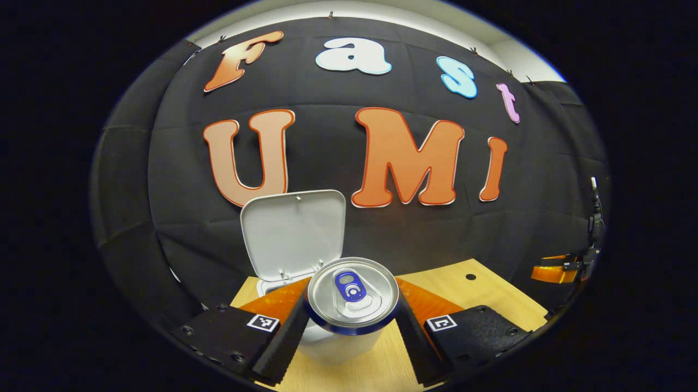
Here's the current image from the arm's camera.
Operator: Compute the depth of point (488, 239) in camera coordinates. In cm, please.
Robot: 69.3 centimetres
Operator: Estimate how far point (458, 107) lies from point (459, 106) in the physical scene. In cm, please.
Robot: 0.9 centimetres
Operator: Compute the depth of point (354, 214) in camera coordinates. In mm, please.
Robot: 523 millimetres
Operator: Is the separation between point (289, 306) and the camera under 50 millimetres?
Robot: no
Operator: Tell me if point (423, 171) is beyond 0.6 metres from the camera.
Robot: no
